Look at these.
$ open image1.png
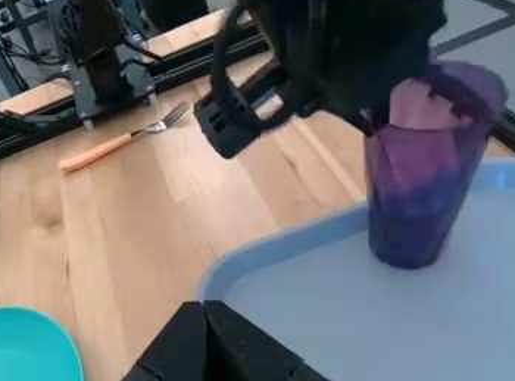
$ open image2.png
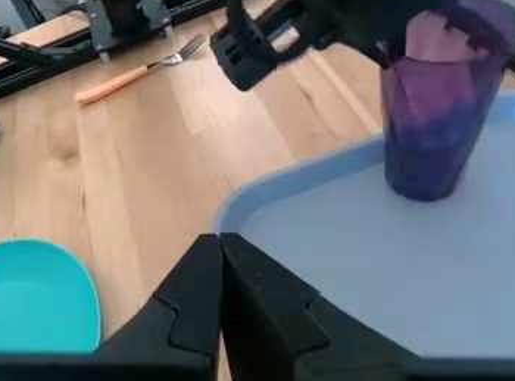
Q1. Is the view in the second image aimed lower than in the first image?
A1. yes

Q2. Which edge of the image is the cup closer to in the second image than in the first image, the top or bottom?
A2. top

